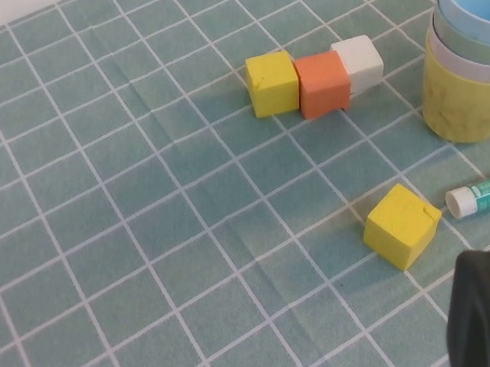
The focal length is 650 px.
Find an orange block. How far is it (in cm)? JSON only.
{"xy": [324, 79], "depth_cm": 49.7}
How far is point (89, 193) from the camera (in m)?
0.494
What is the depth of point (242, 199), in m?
0.482
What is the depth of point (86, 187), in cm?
49.7
